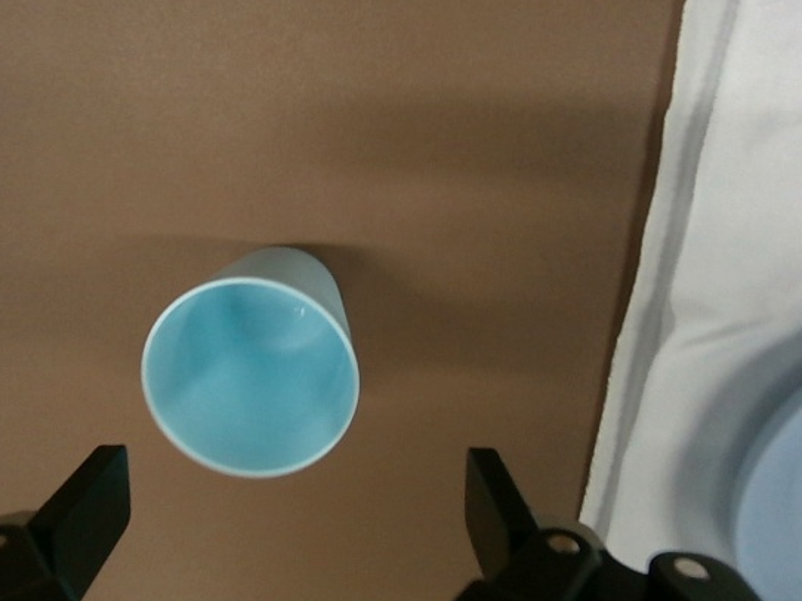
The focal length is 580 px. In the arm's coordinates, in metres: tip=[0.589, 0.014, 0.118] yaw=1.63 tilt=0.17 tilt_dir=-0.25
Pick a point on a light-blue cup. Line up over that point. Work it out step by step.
Light-blue cup: at (247, 361)
Going straight down, the gripper lands at: (324, 332)
Gap right in the picture ≈ -0.037 m
Gap up in the picture ≈ -0.011 m
Picture right, in the arm's axes = (cos(yaw), sin(yaw)) = (cos(1.63), sin(1.63)) = (-0.059, 0.998)
Picture up, in the arm's axes = (-sin(yaw), cos(yaw)) = (-0.998, -0.059)
Move = gap right * picture right + gap up * picture up = -0.037 * (-0.059, 0.998) + (-0.011) * (-0.998, -0.059) = (0.013, -0.036) m
Target = tip + move = (0.589, 0.014) + (0.013, -0.036) = (0.602, -0.022) m
Distance to move = sqrt(0.013^2 + (-0.036)^2) = 0.038 m
Lined up already (within 0.02 m)? 0.038 >= 0.02, so no
